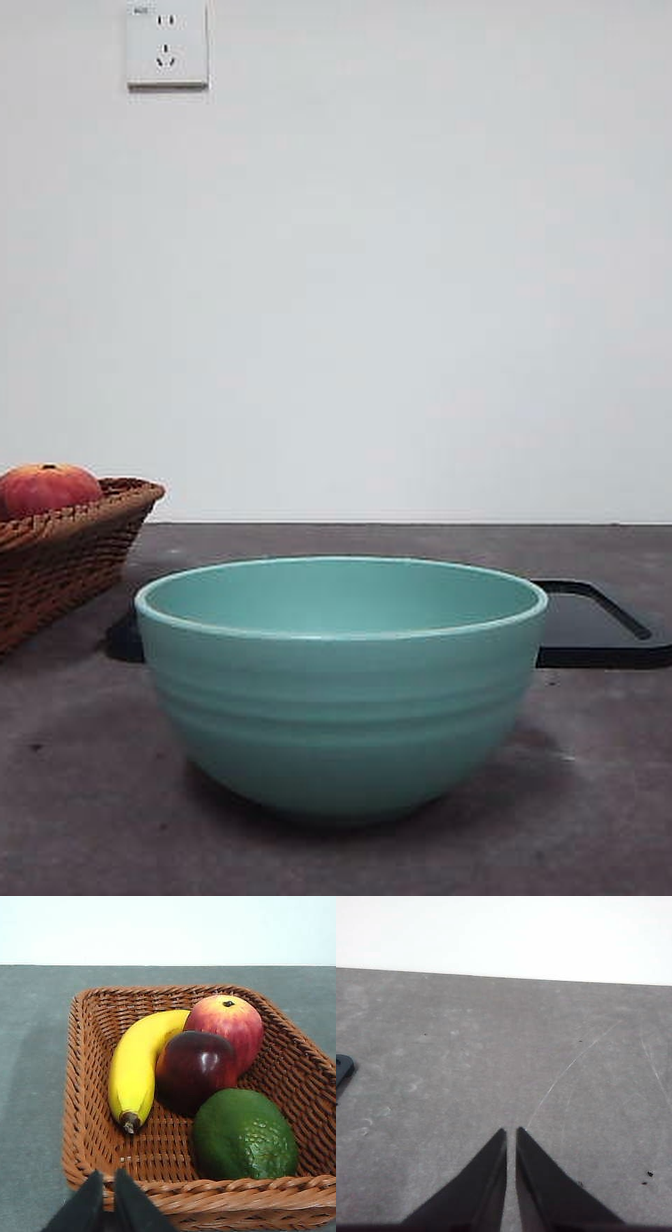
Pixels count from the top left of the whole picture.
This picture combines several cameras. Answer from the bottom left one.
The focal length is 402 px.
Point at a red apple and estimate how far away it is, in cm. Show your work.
Position in the image: (227, 1024)
Endpoints: (201, 1001), (256, 1054)
Apparent size = √((256 − 201)² + (1054 − 1001)²) = 76 px
Physical size ≈ 6.6 cm
Depth = focal length × physical size / apparent size = 402 × 6.6 / 76 = 34.9 cm
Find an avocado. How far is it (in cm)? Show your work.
Position in the image: (243, 1134)
Endpoints: (191, 1135), (292, 1132)
Apparent size = √((292 − 191)² + (1135 − 1132)²) = 101 px
Physical size ≈ 6.1 cm
Depth = focal length × physical size / apparent size = 402 × 6.1 / 101 = 24.3 cm
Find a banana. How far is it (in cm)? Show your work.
Position in the image: (135, 1066)
Endpoints: (114, 1053), (155, 1070)
Apparent size = √((155 − 114)² + (1070 − 1053)²) = 44 px
Physical size ≈ 3.8 cm
Depth = focal length × physical size / apparent size = 402 × 3.8 / 44 = 34.7 cm
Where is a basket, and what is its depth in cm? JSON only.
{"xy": [85, 1093], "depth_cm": 26.2}
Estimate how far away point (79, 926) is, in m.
0.688
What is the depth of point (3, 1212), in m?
0.258
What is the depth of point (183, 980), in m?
0.663
